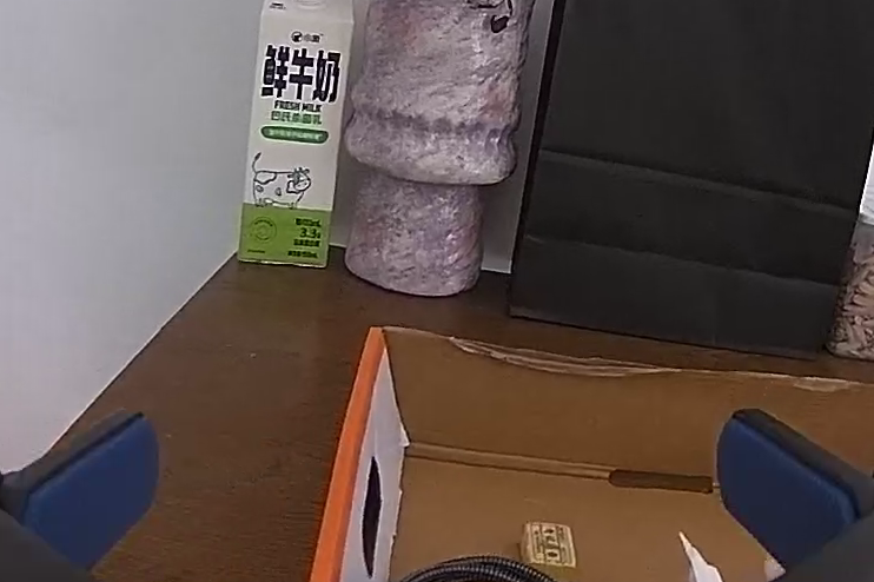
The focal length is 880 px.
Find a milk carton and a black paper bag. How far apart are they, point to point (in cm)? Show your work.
Milk carton: pixel (305, 31), depth ≈ 65.7 cm
Black paper bag: pixel (717, 52), depth ≈ 62.1 cm
Difference across the image ≈ 30.7 cm
Depth difference = 65.7 - 62.1 = 3.6 cm
Straight-line distance = sqrt(difference across the image^2 + depth difference^2) = sqrt(30.7^2 + 3.6^2) = 30.9 cm
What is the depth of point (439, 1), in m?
0.614
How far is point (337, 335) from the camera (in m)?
0.591
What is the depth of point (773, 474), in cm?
11.8
